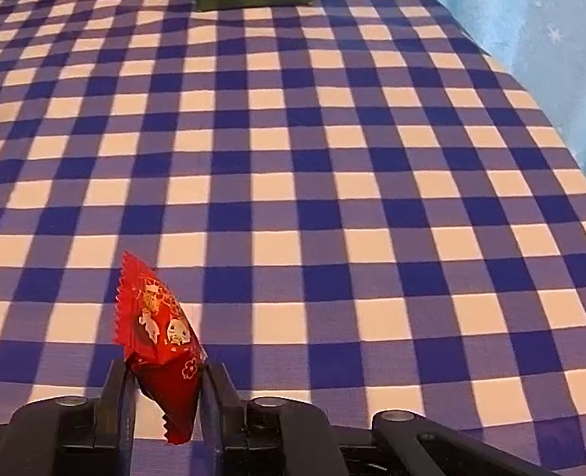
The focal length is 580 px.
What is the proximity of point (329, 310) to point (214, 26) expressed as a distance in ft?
1.117

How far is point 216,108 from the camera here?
0.447 metres

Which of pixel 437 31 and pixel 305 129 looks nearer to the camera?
pixel 305 129

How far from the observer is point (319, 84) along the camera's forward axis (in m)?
0.473

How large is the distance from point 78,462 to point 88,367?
0.212 meters

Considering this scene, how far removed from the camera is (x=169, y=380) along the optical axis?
0.129 m

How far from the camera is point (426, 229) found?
0.359 meters

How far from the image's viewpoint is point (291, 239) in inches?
13.79

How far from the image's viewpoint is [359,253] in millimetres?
342

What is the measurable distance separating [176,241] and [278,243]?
0.061 metres

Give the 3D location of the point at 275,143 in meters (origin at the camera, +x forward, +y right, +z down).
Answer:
(0.417, -0.012, -0.068)

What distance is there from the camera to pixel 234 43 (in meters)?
0.516

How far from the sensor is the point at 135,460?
24.5 cm

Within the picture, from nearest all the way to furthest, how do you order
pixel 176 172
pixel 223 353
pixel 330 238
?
pixel 223 353 → pixel 330 238 → pixel 176 172

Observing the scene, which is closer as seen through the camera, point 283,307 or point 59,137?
point 283,307

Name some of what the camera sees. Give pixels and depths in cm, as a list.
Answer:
- checked table [323,165]: 39.9 cm

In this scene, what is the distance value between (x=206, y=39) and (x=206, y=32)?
0.043 ft

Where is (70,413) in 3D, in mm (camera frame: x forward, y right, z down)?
(89, -36, 29)
